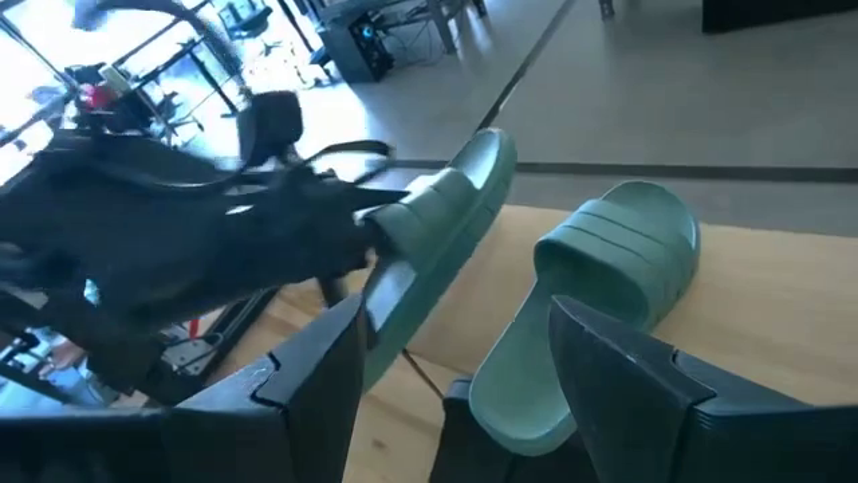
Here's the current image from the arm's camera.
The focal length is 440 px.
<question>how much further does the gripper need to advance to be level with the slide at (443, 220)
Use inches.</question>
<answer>7.9</answer>
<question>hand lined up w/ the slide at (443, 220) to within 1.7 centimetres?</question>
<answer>No</answer>
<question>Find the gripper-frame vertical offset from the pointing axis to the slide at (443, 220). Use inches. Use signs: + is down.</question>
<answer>1.5</answer>
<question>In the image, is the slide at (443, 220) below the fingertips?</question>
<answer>No</answer>
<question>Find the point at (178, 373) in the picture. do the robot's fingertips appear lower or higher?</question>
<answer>Higher</answer>
